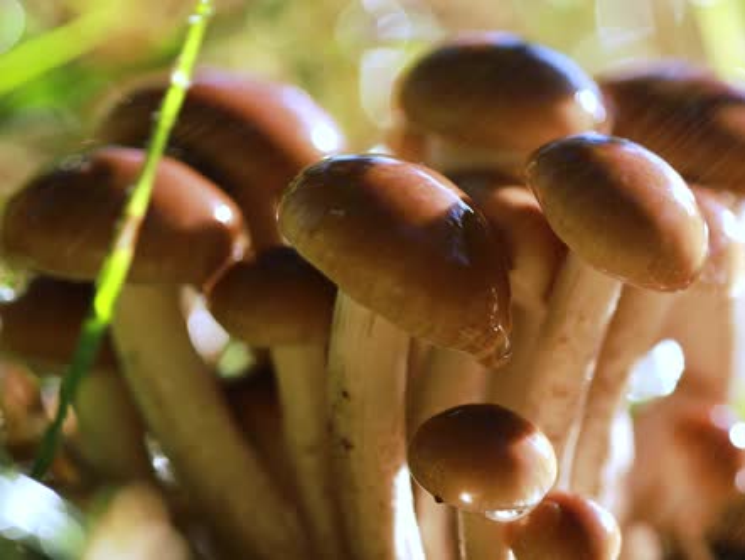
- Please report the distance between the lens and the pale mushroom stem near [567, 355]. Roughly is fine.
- 245 millimetres
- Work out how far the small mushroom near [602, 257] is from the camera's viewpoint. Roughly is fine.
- 209 millimetres
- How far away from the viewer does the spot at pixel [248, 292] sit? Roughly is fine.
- 227 millimetres
